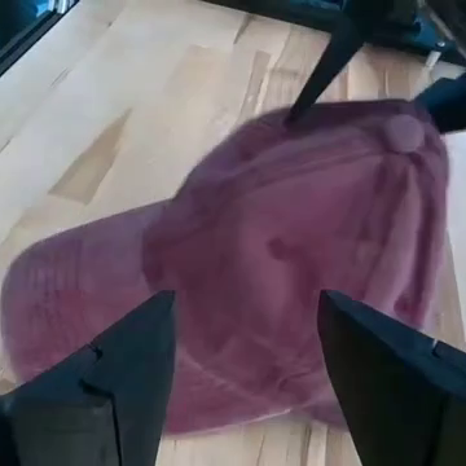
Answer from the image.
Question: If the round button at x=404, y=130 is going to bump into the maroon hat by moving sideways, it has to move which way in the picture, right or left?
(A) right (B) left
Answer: (B)

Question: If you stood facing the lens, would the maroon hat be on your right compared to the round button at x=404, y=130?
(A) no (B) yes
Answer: (B)

